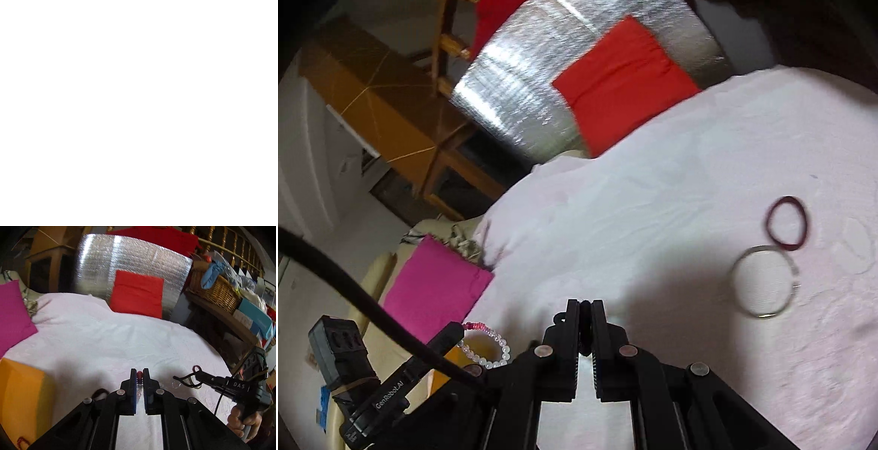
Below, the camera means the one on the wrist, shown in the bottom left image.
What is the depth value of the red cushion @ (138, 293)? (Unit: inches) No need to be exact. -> 28 in
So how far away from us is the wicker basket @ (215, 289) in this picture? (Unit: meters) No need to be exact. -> 0.49 m
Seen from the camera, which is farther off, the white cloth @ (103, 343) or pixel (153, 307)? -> pixel (153, 307)
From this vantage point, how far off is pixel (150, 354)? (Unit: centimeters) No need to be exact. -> 36 cm
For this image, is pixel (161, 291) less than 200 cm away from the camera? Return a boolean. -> true
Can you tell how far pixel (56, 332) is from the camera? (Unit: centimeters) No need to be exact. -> 33 cm
